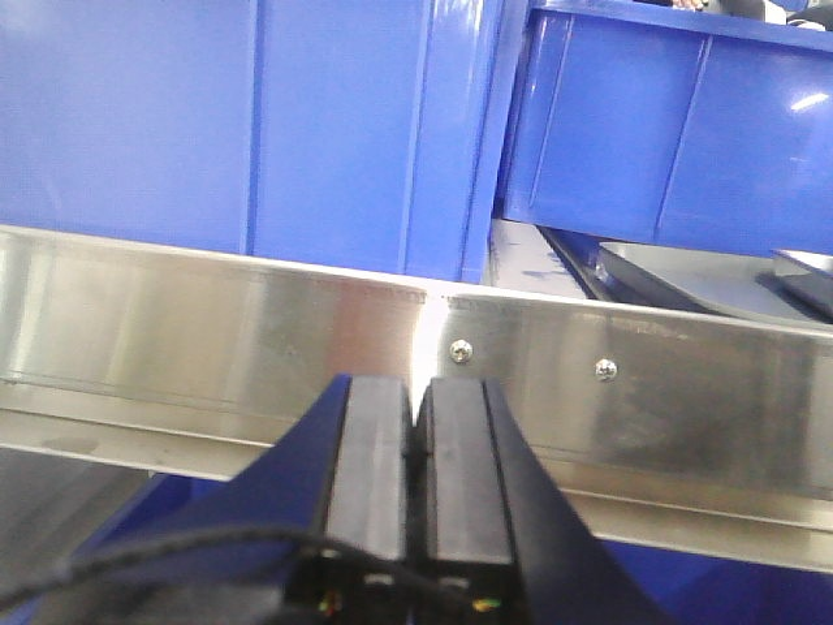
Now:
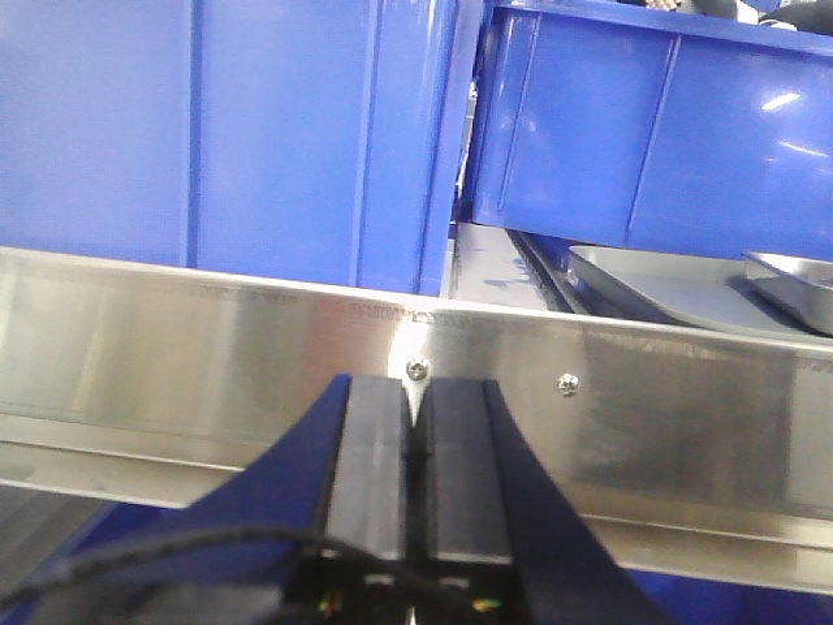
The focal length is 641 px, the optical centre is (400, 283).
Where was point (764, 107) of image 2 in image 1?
[794, 107]
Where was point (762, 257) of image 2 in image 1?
[791, 254]
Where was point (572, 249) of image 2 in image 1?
[602, 245]
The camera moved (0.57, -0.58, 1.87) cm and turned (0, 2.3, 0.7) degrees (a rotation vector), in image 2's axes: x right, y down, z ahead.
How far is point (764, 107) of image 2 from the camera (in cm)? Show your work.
In image 1: (794, 107)
Lens distortion: small
Without the rotation = (794, 107) rotated by (0, -2.3, -0.7) degrees = (757, 107)
Parallax in x = 757 - 764 = -7 px, too small to triangulate
Estimated depth: about 50.3 cm
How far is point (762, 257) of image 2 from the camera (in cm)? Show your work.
In image 1: (791, 254)
Lens distortion: small
Without the rotation = (791, 254) rotated by (0, -2.3, -0.7) degrees = (756, 250)
Parallax in y = 250 - 257 = -7 px, too small to triangulate
Estimated depth: about 46.4 cm
